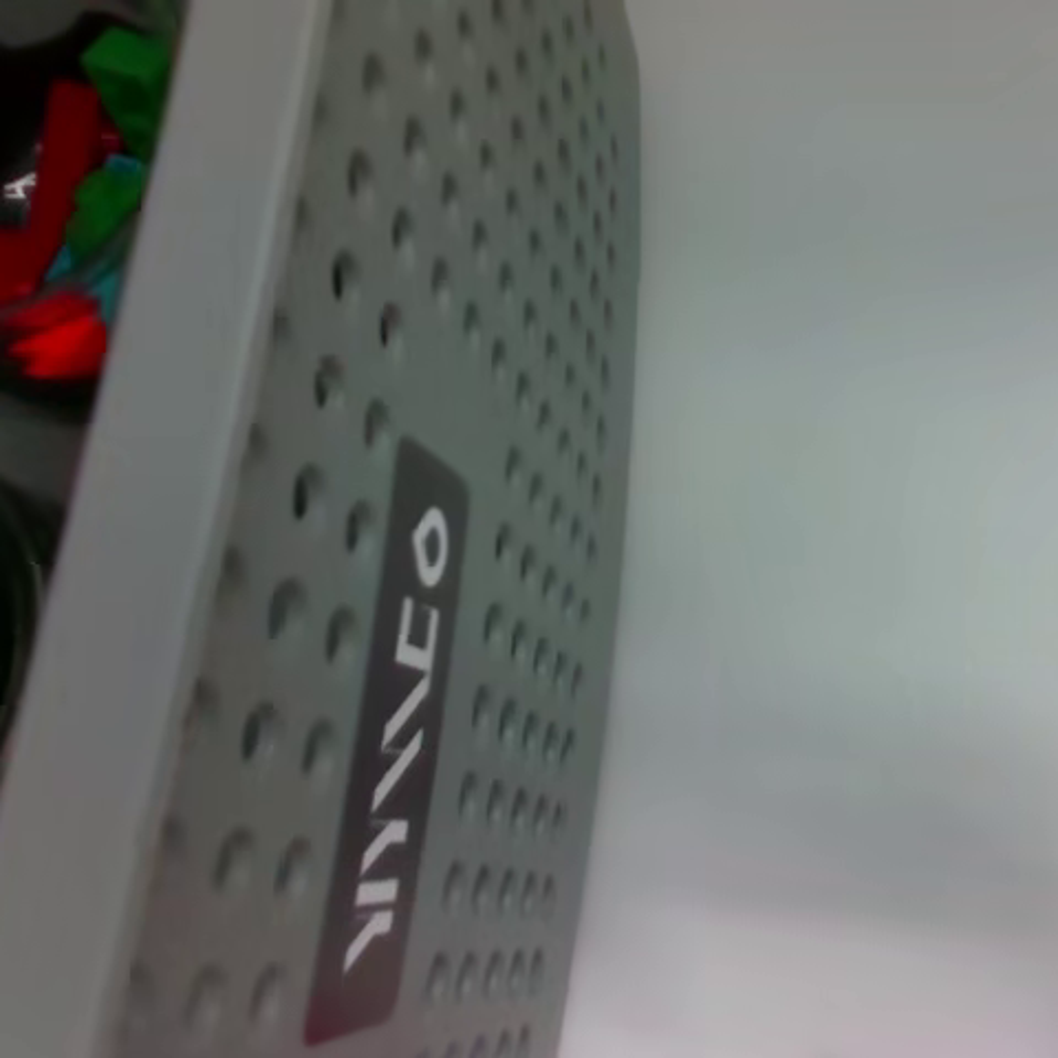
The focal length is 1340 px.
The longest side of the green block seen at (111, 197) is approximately 1.8 centimetres.
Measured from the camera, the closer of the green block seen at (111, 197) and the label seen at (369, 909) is the label.
